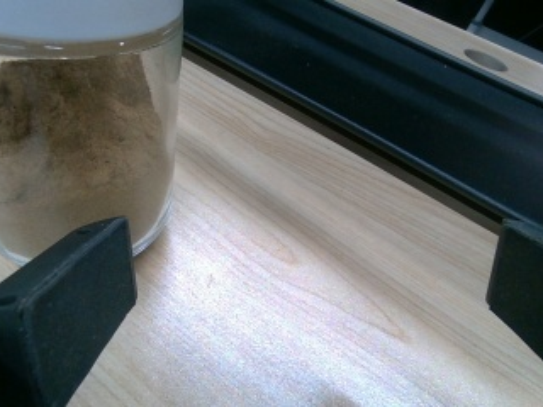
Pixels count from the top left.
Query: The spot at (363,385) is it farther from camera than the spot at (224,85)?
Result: nope
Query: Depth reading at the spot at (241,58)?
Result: 9.0 inches
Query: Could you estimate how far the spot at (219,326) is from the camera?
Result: 4.3 inches
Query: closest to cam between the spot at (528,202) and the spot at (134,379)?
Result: the spot at (134,379)
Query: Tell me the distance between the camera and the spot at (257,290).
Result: 4.8 inches
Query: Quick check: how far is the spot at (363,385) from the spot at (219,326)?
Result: 1.8 inches
